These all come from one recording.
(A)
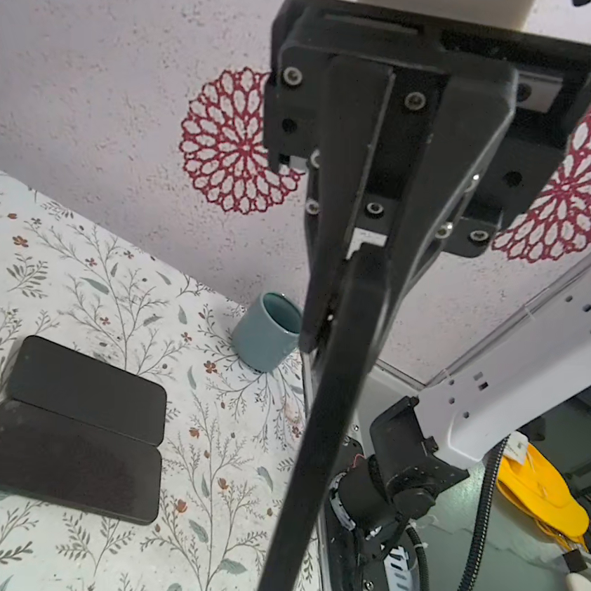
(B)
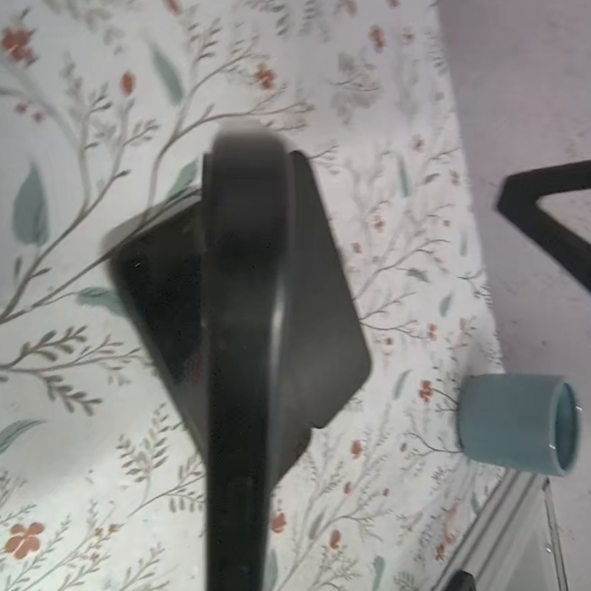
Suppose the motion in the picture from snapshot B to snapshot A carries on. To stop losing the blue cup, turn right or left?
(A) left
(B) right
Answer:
A
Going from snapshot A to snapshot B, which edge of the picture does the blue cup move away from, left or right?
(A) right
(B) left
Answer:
B
